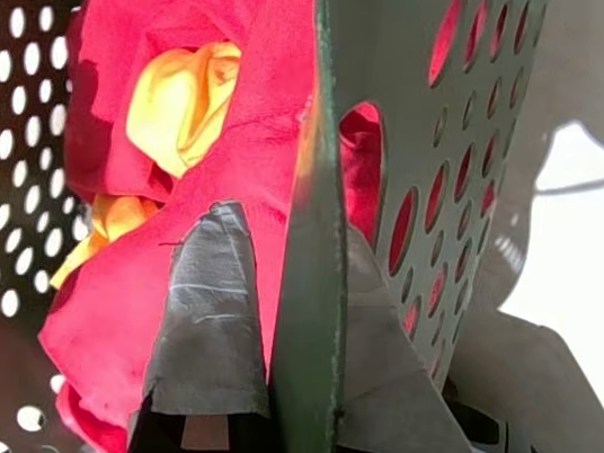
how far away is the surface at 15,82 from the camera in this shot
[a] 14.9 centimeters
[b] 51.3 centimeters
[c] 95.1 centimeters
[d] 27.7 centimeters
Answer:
[d]
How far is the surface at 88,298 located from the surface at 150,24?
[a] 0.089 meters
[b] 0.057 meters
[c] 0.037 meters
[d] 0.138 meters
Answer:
[d]
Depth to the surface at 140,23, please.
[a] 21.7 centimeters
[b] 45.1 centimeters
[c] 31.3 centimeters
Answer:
[c]
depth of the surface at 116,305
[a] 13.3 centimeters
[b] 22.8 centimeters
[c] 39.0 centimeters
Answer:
[b]
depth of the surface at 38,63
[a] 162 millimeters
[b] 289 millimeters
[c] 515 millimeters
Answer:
[b]
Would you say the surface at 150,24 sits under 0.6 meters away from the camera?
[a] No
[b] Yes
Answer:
[b]
